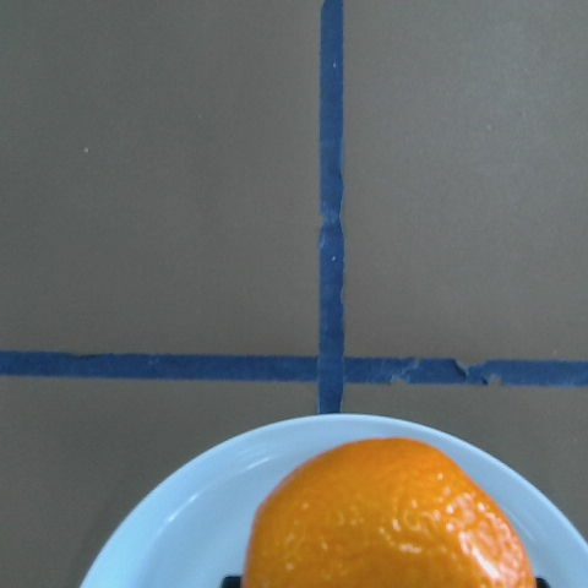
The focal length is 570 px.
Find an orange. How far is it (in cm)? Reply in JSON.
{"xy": [380, 513], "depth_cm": 14.0}
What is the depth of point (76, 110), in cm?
24.5
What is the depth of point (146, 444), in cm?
21.6
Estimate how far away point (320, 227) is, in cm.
23.0
